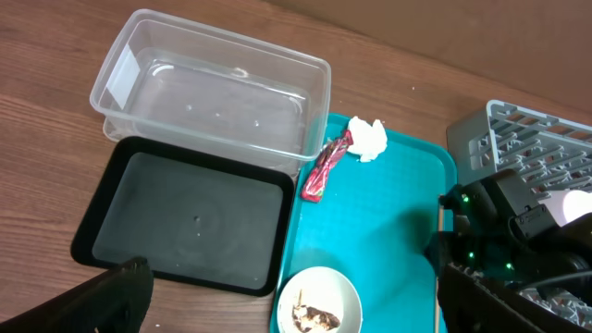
Aligning the claw with the bowl located at (x=319, y=288) in the gripper's frame takes 1 inch right and 11 inches down.
To be in line with the red wrapper located at (x=313, y=190), the fingertips should slide 1 inch right.
